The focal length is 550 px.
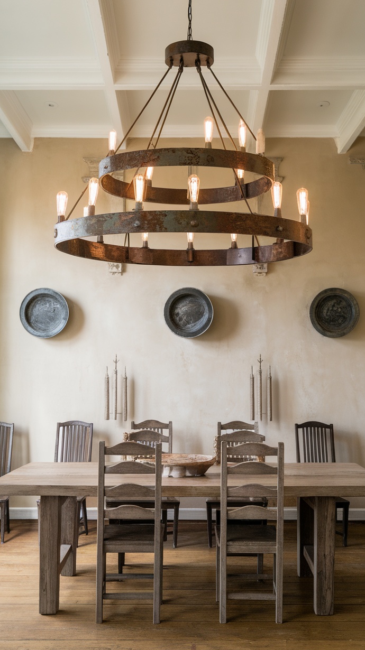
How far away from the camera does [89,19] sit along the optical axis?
4.18 metres

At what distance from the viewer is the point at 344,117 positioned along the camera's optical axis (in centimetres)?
562

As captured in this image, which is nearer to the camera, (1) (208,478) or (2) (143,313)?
(1) (208,478)

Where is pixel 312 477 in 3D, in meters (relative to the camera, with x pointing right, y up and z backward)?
(0.90, -1.06, -3.83)

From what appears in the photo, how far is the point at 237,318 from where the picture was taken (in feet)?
18.9

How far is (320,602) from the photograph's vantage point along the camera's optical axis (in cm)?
348

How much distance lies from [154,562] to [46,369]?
289 cm

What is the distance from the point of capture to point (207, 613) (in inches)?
138

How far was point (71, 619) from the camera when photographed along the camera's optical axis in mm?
3425

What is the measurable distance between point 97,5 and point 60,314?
2.92 m

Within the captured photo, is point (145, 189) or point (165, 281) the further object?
point (165, 281)

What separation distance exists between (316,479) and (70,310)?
10.3ft

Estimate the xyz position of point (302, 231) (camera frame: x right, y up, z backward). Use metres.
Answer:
(0.65, 0.51, -3.00)

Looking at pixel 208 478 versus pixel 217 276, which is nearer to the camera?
pixel 208 478

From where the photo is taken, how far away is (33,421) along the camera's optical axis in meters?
5.72

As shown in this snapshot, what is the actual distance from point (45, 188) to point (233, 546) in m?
4.15

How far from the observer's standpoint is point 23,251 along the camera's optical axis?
19.2ft

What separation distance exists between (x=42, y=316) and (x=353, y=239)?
132 inches

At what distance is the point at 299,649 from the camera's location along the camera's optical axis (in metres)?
3.04

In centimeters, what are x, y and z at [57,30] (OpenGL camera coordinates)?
(-97, 229, -433)

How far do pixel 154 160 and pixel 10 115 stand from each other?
3.19 m
